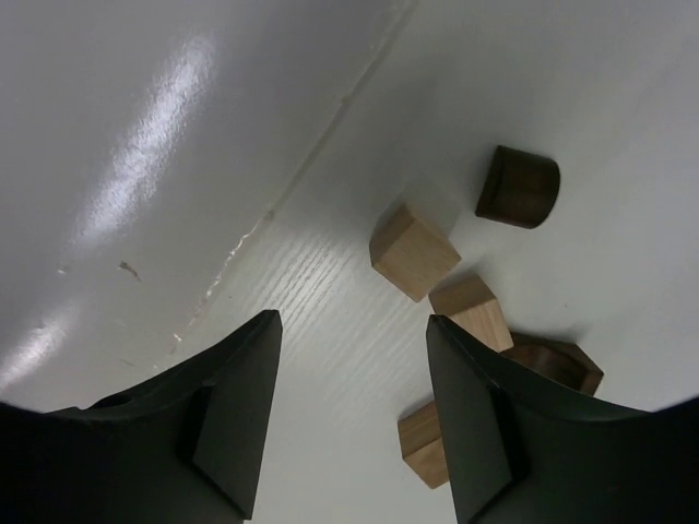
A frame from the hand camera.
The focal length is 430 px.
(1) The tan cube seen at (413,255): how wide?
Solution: Approx. 38 mm.
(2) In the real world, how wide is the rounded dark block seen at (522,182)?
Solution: Approx. 33 mm.
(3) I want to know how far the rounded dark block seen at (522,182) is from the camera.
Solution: Approx. 195 mm.
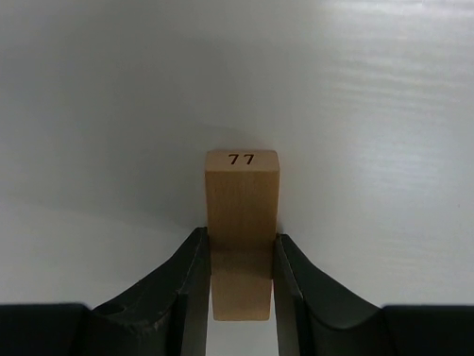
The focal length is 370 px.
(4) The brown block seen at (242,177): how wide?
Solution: Approx. 23 mm.
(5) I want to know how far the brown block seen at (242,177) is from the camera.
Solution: Approx. 116 mm.
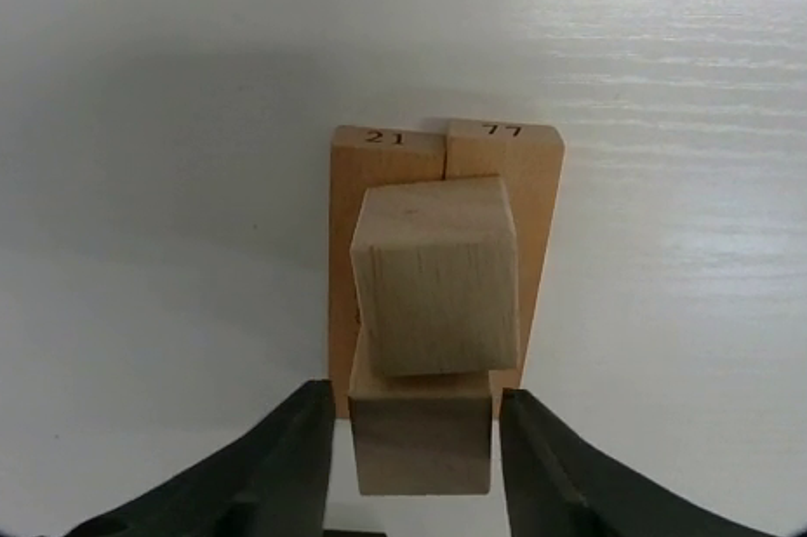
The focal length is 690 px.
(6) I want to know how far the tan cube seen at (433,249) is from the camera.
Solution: Approx. 121 mm.
